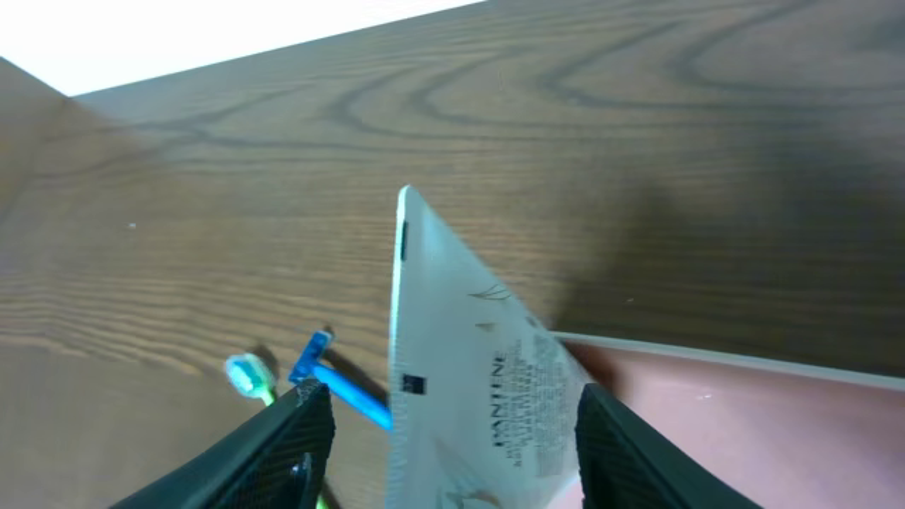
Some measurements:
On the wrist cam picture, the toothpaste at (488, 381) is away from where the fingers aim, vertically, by 6 millimeters up.
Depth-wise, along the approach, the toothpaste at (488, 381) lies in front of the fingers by 5 millimeters.
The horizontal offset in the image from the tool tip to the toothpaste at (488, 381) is 9 millimeters to the right.
